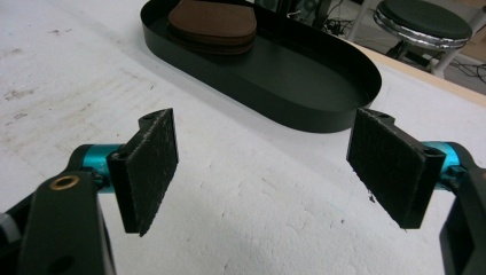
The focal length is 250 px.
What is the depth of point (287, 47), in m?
0.335
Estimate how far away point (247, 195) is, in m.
0.185
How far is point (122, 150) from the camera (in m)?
0.080
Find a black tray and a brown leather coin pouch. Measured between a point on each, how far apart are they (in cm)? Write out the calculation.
Black tray: at (303, 78), depth: about 29.4 cm
Brown leather coin pouch: at (211, 25), depth: about 29.3 cm
Offset across the image: about 12.5 cm
Depth offset = 29.4 - 29.3 = 0.1 cm
Total distance = sqrt(offset across the image^2 + depth offset^2) = sqrt(12.5^2 + 0.1^2) = 12.5 cm
